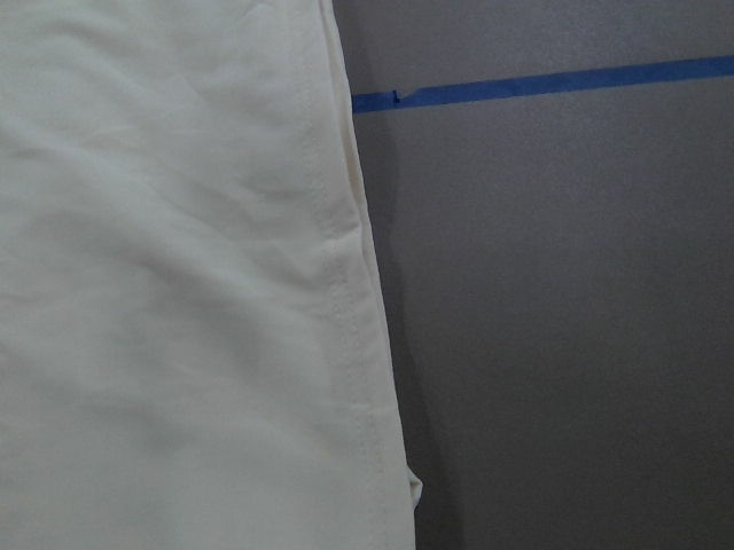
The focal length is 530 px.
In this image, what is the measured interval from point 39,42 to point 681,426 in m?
0.381

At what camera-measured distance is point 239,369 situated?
0.236 meters

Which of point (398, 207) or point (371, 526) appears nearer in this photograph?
point (371, 526)

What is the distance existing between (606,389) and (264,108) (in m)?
0.205

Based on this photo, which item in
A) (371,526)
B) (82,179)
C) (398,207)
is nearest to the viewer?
(371,526)

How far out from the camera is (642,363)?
0.712 feet

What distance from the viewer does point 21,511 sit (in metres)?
0.238

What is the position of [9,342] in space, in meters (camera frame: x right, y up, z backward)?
(-0.175, -0.034, -0.259)

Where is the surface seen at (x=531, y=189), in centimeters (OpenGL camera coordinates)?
(7.4, 3.8, -24.1)

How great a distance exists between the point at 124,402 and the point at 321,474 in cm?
9.8

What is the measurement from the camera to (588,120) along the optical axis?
244 millimetres

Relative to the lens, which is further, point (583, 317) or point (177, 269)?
point (177, 269)

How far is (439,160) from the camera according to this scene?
25.0 cm

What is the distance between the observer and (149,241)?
25.7cm

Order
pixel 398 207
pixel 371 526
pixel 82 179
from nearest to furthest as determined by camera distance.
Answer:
pixel 371 526, pixel 398 207, pixel 82 179

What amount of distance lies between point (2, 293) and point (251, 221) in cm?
13.4

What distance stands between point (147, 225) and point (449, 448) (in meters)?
0.176

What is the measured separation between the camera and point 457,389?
0.225 meters

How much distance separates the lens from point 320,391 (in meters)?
0.226

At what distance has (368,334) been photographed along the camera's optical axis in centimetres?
22.9

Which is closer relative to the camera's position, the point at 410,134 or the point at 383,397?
the point at 383,397

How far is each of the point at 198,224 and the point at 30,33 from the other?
0.173 m

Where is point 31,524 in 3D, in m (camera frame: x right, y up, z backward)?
(-0.151, -0.113, -0.236)
